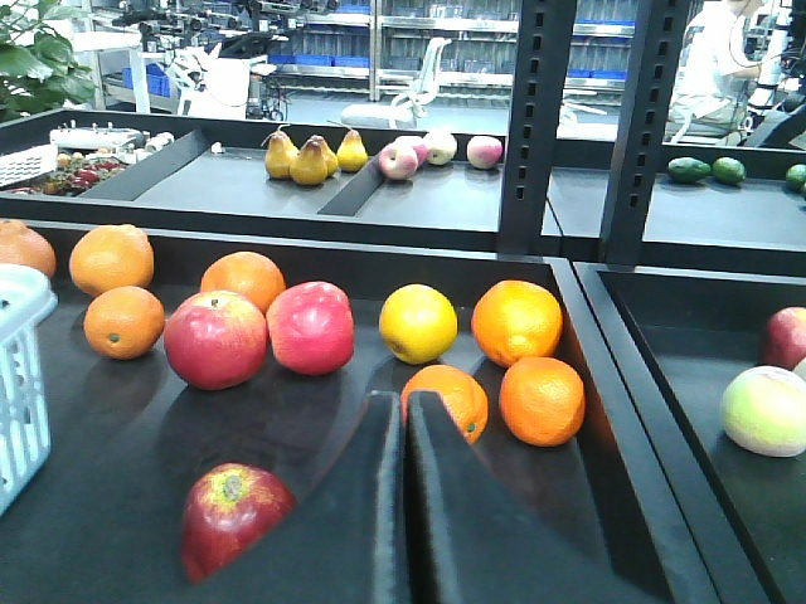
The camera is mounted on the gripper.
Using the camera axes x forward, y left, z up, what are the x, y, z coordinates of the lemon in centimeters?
(63.3, -1.1, -4.1)
